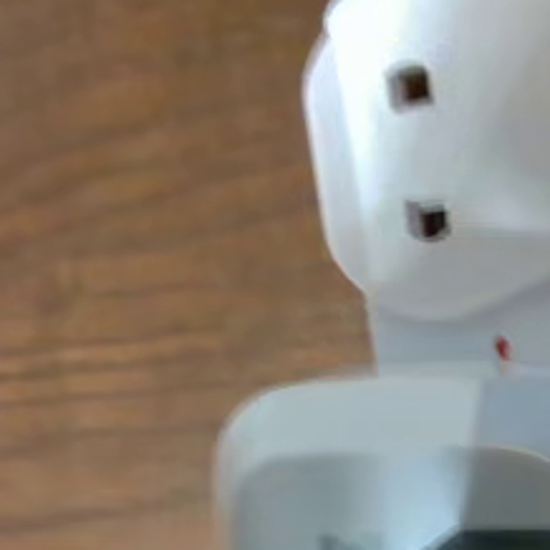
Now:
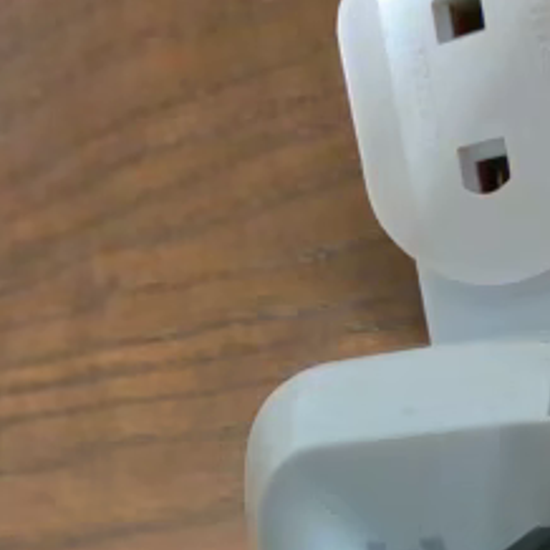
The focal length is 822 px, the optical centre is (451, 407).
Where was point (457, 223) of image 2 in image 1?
[403, 264]
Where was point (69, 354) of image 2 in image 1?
[32, 350]
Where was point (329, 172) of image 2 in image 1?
[286, 200]
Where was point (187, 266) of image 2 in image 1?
[151, 275]
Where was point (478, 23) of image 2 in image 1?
[425, 96]
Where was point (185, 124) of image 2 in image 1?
[153, 146]
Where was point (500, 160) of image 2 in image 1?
[441, 214]
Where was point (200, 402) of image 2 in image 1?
[158, 400]
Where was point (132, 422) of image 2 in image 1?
[91, 416]
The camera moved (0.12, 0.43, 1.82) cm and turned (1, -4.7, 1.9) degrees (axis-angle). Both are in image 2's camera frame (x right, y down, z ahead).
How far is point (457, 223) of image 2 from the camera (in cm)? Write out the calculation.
Same point in image 1: (403, 264)
Lens distortion: small
Corrected for the turn = (403, 264) rotated by (-1, 4.7, -1.9) degrees = (466, 280)
Disparity in y = 280 - 223 = 57 px
Pixels from centre = 280 - 407 = -127 px
Depth = (focal length · move down - pixels from centre · move ahead) / disparity = (822 · 0.43 - (-127) · 1.82) / 57 = (353.46 - (-231.14)) / 57 = 584.6 / 57 = 10.3 cm
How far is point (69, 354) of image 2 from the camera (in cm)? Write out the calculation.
Same point in image 1: (32, 350)
Lens distortion: small
Corrected for the turn = (32, 350) rotated by (-1, 4.7, -1.9) degrees = (113, 379)
Disparity in x = 113 - 69 = 44 px
Pixels from centre = 113 - 451 = -338 px
Depth = (focal length · move right - pixels from centre · move ahead) / disparity = (822 · 0.12 - (-338) · 1.82) / 44 = (98.64 - (-615.16)) / 44 = 713.8 / 44 = 16.2 cm
